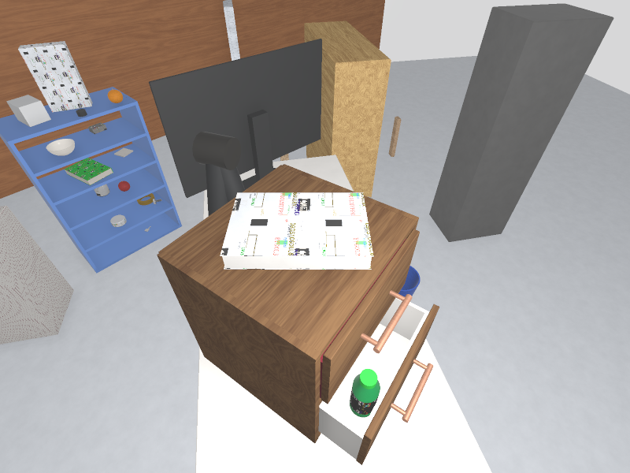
What's the range from the camera to the bottle at pixel x=365, y=392? Use metres.

~0.590 meters

From the camera's point of view, which is nearer: pixel x=516, y=437 or the book at pixel x=298, y=232?

the book at pixel x=298, y=232

Depth estimate for the monitor at pixel x=243, y=109, please. Use metres.

~0.967 meters

Which of pixel x=517, y=183 and pixel x=331, y=215 is at the greater distance from the camera?

pixel x=517, y=183

How far does pixel x=249, y=183 lie from the point of view of this shot? Use metres.

~1.204 meters

Work out how far pixel x=131, y=209 is from the camera's viewpoint. Use metres.

~2.271 meters

